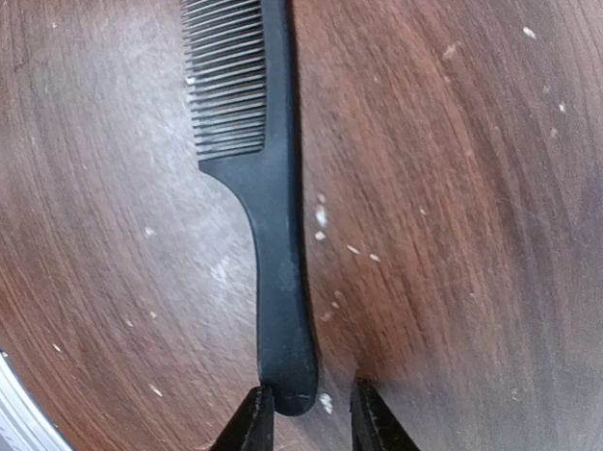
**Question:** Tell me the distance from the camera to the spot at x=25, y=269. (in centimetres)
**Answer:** 10.3

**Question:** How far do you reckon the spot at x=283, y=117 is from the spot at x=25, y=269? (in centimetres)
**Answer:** 12.4

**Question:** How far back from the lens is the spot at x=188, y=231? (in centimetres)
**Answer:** 8.7

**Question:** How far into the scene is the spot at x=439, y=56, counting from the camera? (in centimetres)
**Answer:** 6.7

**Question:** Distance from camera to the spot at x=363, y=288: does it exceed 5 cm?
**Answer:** yes

